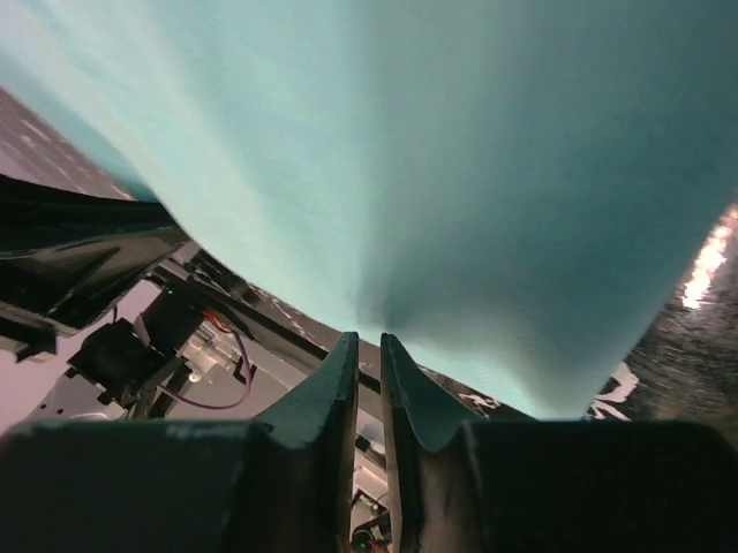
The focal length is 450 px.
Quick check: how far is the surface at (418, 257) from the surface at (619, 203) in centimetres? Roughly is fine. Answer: approximately 5 cm
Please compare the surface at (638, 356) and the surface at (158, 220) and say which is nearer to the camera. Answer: the surface at (638, 356)
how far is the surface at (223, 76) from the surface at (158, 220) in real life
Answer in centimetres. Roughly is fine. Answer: approximately 16 cm
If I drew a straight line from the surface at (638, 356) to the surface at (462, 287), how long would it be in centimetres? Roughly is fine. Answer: approximately 4 cm
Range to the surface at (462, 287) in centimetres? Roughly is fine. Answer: approximately 12 cm
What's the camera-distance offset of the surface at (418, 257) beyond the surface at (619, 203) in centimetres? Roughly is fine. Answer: approximately 5 cm
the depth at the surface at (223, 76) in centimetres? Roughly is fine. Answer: approximately 11 cm
